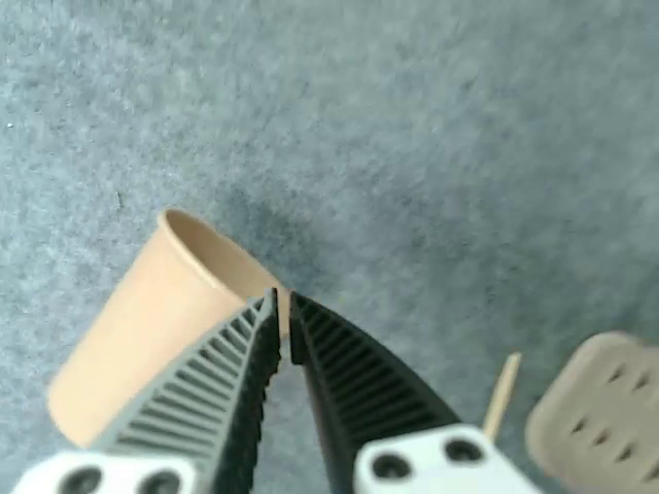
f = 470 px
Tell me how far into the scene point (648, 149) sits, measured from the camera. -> 9.2 inches
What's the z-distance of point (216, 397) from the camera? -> 3.6 inches
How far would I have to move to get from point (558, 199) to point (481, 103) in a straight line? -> 2.4 inches
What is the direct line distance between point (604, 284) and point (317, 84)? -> 7.0 inches
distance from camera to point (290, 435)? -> 9.6 inches
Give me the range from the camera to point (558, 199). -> 9.3 inches
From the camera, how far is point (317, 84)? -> 9.4 inches
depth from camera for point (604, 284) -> 9.3 inches
